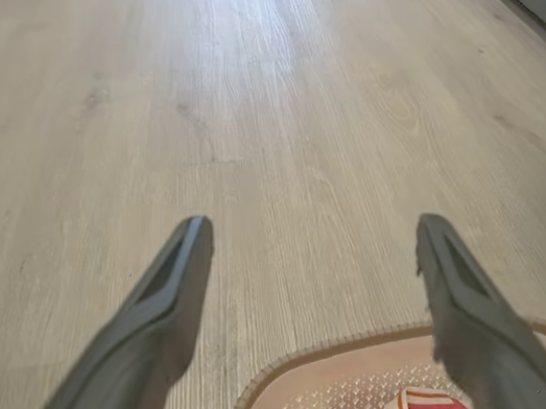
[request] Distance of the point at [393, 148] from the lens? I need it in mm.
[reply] 804 millimeters or so.
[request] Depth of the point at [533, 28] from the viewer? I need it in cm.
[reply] Close to 106.0 centimeters.
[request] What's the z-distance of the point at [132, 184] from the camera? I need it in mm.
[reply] I'd estimate 789 millimeters.
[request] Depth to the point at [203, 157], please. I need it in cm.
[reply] The point at [203, 157] sits about 82.1 centimeters away.
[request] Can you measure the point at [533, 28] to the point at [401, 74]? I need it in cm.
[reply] 37.7 centimeters
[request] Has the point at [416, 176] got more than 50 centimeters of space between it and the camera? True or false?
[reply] true
